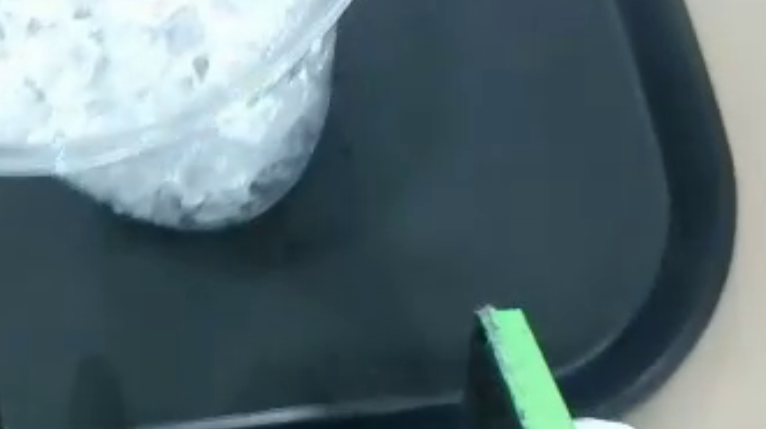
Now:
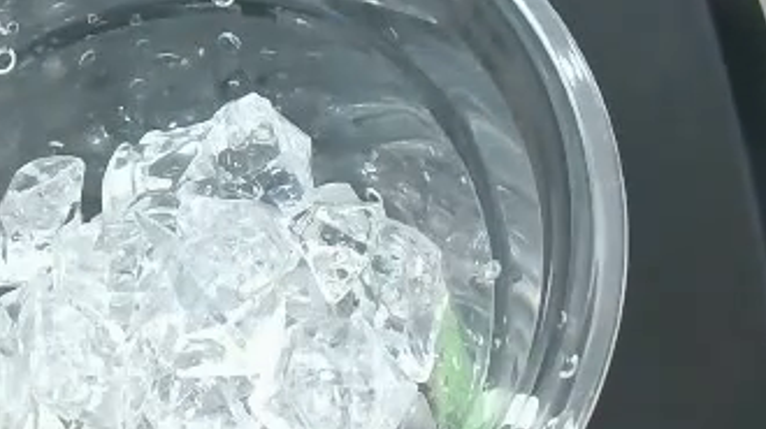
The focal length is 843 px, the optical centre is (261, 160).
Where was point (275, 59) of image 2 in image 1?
out of view
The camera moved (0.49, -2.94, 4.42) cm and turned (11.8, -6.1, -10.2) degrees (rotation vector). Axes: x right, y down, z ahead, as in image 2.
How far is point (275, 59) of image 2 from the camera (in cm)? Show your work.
Match in image 1: out of view, so can't triangulate
Depth ≈ 11.7 cm
